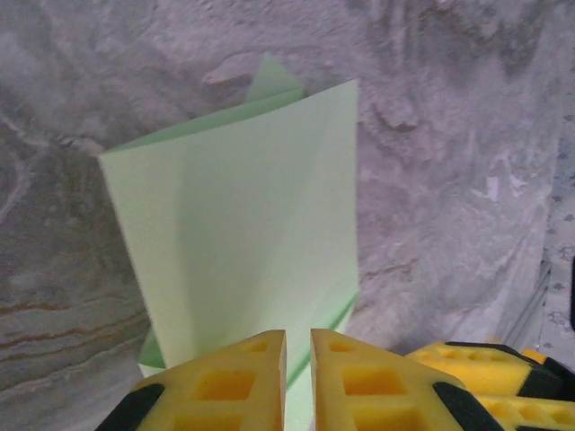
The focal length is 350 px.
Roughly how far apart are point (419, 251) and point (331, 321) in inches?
3.24

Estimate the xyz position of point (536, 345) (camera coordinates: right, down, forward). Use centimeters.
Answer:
(40.7, 21.5, 58.0)

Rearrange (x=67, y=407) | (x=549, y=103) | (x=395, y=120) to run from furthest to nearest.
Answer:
1. (x=549, y=103)
2. (x=395, y=120)
3. (x=67, y=407)

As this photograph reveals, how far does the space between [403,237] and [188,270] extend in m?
0.132

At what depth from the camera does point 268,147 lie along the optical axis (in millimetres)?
106

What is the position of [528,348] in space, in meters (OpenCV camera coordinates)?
(0.358, 0.201, 0.527)

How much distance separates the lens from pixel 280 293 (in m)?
0.122

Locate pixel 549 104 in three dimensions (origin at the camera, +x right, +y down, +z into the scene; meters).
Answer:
(0.267, -0.115, 0.361)

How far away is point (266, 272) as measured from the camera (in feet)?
0.376

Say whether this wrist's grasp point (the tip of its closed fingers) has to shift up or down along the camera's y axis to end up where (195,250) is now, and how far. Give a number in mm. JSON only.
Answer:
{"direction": "up", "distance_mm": 26}

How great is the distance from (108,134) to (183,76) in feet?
0.080

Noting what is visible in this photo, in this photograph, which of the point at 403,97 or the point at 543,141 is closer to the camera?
the point at 403,97

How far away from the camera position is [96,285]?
8.5 centimetres

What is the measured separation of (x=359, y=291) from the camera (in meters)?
0.169

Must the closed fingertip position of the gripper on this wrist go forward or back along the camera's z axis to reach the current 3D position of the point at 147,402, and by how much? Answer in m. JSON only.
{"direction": "back", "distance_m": 0.035}

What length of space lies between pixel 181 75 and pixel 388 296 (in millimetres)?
151

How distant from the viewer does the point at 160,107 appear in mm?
88

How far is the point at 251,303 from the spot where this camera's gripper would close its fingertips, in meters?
0.025

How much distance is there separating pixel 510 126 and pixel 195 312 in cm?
29.5

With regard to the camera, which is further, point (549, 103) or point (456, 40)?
point (549, 103)

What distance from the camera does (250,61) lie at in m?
0.104

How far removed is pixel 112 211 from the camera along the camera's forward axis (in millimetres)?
85

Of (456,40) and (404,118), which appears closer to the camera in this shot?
(404,118)

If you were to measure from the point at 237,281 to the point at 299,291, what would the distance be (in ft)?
0.105

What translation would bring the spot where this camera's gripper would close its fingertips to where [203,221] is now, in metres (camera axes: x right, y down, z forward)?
(-0.025, -0.034, 0.000)

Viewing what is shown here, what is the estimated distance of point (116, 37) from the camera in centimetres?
7.9

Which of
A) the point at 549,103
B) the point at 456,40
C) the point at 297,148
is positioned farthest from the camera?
the point at 549,103
